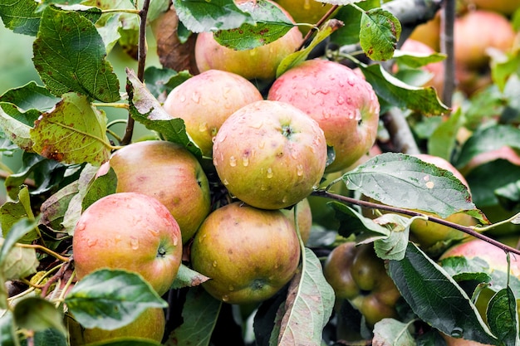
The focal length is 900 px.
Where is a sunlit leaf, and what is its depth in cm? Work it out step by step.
Position in the image: (111, 299)
Edge pixels: (66, 303), (158, 294)
Size in pixels = √((158 − 66)² + (303 − 294)²) = 92 px
Actual size ≈ 5.0 cm
Distance from the camera = focal length × actual size ÷ size in pixels = 900 × 5.0 ÷ 92 = 48.9 cm
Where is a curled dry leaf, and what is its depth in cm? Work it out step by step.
Position in the image: (174, 44)
Edge pixels: (160, 16), (192, 74)
Size in pixels = √((192 − 160)² + (74 − 16)²) = 66 px
Actual size ≈ 5.4 cm
Distance from the camera = focal length × actual size ÷ size in pixels = 900 × 5.4 ÷ 66 = 73.6 cm
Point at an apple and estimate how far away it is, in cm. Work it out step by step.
Position in the image: (333, 106)
Edge pixels: (296, 66), (370, 147)
Size in pixels = √((370 − 296)² + (147 − 66)²) = 110 px
Actual size ≈ 7.8 cm
Distance from the camera = focal length × actual size ÷ size in pixels = 900 × 7.8 ÷ 110 = 63.8 cm
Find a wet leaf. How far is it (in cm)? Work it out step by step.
Position in the image: (411, 184)
Edge pixels: (346, 173), (483, 216)
Size in pixels = √((483 − 346)² + (216 − 173)²) = 144 px
Actual size ≈ 9.8 cm
Distance from the camera = focal length × actual size ÷ size in pixels = 900 × 9.8 ÷ 144 = 61.2 cm
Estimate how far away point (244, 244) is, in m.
0.595
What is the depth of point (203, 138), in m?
0.627
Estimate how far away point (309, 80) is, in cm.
64.2
